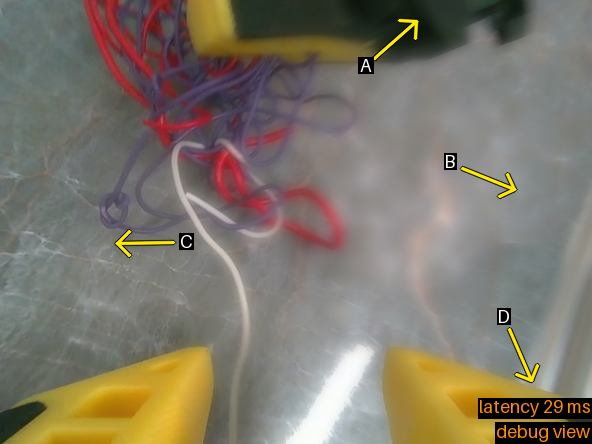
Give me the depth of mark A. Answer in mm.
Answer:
99 millimetres
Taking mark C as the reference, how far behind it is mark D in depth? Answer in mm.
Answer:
43 millimetres
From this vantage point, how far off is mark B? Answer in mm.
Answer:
225 millimetres
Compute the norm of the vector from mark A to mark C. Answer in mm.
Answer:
122 millimetres
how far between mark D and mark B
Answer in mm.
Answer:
106 millimetres
